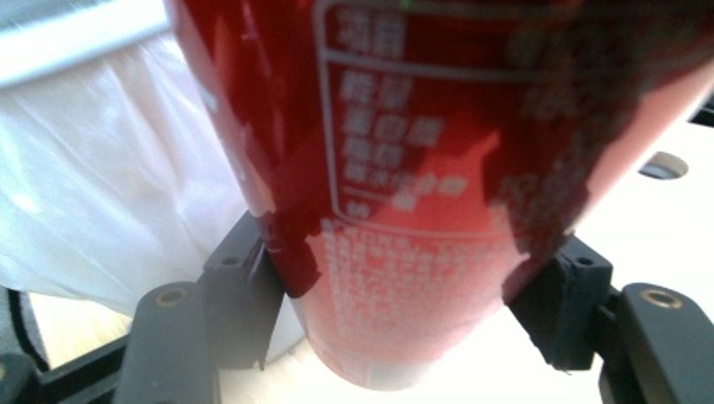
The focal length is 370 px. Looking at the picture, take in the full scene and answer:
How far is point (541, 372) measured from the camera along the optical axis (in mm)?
251

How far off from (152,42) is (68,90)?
0.03m

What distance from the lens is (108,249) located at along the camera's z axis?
14.9 centimetres

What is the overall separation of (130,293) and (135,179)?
5.1 cm

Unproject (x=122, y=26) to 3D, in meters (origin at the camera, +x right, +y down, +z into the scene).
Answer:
(-0.078, -0.058, 0.120)

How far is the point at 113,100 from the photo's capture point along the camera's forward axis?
0.427 ft

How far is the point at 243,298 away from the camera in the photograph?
69 millimetres

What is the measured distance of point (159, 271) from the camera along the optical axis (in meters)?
0.16

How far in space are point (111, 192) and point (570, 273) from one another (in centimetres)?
15.6

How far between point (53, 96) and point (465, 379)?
274mm

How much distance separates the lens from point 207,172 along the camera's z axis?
159mm

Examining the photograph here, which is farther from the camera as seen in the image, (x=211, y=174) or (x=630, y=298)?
(x=211, y=174)

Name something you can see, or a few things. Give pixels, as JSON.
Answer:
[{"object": "red can", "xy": [438, 184]}]

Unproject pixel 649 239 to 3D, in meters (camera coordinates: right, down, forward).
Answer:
(0.249, 0.033, 0.309)

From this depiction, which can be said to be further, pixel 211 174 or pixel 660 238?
pixel 660 238

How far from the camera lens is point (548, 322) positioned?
7.5 cm

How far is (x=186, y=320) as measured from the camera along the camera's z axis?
59 mm

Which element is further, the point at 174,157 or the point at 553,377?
the point at 553,377
